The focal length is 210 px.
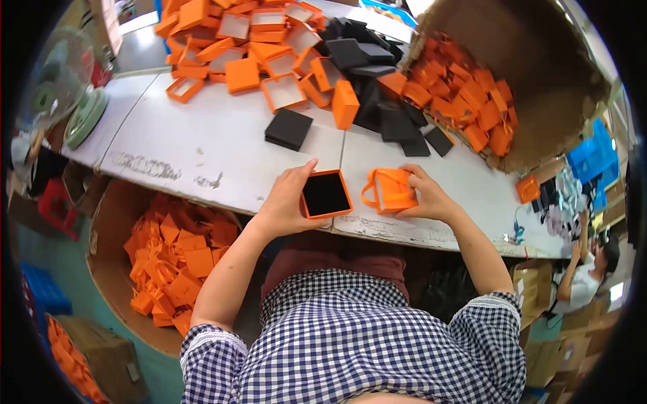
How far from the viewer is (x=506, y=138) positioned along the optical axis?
501 mm

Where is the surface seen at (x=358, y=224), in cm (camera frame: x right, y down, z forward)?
(6.7, 5.7, 41.2)

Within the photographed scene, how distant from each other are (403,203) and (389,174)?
6.9 cm

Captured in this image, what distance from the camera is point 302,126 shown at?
43.4 cm

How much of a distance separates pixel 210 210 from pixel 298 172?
2.057 ft

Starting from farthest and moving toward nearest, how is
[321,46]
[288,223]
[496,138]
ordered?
[496,138]
[321,46]
[288,223]

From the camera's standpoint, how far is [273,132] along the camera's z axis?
0.413 meters

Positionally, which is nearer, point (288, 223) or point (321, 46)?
point (288, 223)

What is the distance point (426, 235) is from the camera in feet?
1.432

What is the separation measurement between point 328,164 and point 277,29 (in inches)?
16.25

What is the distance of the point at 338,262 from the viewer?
19.56 inches

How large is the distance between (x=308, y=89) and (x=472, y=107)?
0.552m

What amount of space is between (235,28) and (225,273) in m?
0.638

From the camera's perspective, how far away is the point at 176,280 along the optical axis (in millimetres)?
476

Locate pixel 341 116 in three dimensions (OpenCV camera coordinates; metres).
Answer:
(0.037, -0.183, 0.448)

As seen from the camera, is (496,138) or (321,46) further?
(496,138)

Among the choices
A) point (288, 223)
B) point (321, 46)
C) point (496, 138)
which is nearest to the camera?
point (288, 223)

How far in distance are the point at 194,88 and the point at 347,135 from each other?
0.449m

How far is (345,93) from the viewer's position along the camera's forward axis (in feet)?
1.386

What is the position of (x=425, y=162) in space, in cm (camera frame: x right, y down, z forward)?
(27.4, -9.4, 51.5)

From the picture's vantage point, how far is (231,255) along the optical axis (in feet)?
1.010

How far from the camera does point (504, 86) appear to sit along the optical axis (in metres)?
0.497
